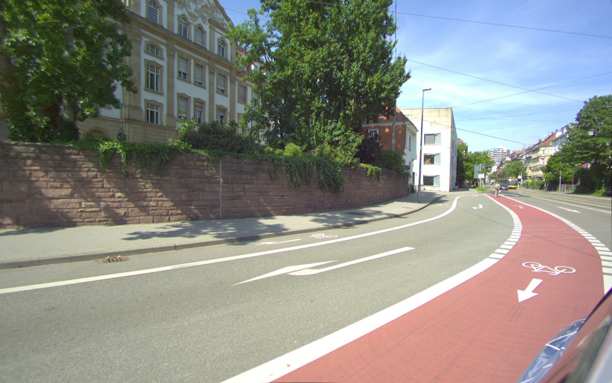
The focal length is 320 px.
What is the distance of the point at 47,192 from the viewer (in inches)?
361

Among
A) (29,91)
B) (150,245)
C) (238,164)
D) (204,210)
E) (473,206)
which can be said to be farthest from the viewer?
(473,206)

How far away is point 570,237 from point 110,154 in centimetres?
1398

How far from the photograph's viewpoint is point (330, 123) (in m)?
21.3

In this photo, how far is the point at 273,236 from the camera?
959 centimetres

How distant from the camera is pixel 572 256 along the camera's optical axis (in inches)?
268

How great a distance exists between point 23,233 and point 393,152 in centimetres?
2569

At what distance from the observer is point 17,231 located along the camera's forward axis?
8.49 meters

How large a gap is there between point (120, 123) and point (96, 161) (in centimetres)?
2173

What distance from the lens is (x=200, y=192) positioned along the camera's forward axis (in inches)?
448

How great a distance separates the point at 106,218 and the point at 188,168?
2.91 metres

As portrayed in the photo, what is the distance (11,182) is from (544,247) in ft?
46.4

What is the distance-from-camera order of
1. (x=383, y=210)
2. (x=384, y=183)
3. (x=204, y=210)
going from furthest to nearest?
1. (x=384, y=183)
2. (x=383, y=210)
3. (x=204, y=210)

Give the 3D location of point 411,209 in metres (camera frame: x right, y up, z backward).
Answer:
(6.48, -1.21, -18.73)

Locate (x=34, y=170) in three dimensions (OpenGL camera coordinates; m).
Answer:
(-7.63, 0.48, -9.02)

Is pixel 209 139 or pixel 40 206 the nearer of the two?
pixel 40 206

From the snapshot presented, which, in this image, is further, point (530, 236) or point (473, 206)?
point (473, 206)

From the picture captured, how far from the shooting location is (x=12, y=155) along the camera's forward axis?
8793mm

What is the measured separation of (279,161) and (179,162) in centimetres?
411

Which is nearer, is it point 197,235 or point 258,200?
point 197,235

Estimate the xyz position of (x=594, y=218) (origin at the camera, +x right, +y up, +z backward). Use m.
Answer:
(13.42, -1.34, -14.50)

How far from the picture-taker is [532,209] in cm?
1916

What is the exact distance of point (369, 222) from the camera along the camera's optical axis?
43.6 feet
